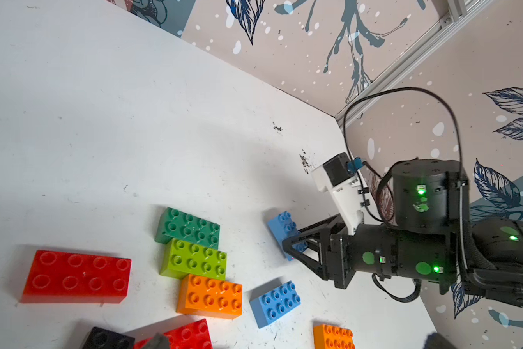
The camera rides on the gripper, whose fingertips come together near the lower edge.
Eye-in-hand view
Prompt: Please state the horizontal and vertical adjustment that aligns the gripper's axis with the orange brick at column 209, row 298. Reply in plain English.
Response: It's 3.4 inches left and 4.7 inches down in the gripper's frame.

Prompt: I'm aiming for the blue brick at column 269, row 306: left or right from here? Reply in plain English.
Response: For the blue brick at column 269, row 306, it's left.

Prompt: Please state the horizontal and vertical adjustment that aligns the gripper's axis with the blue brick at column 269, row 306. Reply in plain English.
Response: The sideways and vertical offset from the gripper's axis to the blue brick at column 269, row 306 is 1.2 inches left and 6.6 inches down.

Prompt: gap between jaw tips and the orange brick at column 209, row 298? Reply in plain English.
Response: 7.8 inches away.

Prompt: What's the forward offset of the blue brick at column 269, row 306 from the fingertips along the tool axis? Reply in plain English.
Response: Still 6.6 inches.

